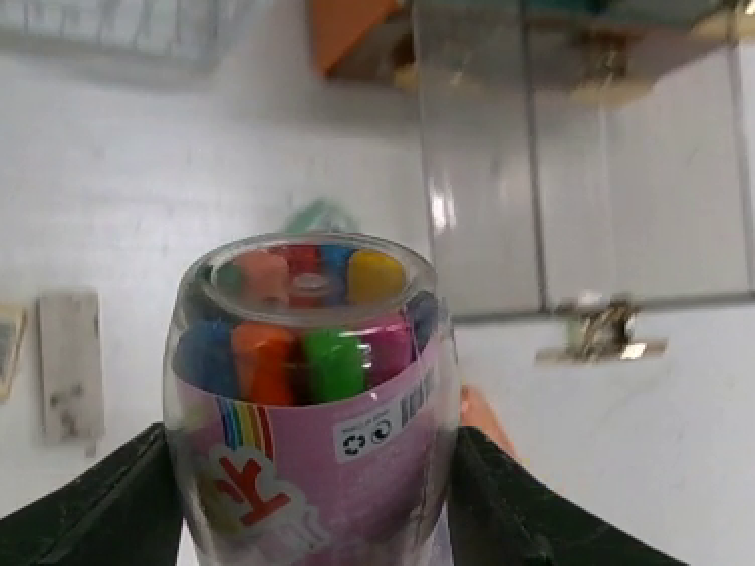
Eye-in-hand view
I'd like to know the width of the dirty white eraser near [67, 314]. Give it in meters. 0.020 meters.
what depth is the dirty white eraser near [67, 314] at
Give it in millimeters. 281 millimeters.
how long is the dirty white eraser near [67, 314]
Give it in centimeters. 5.3 centimeters.
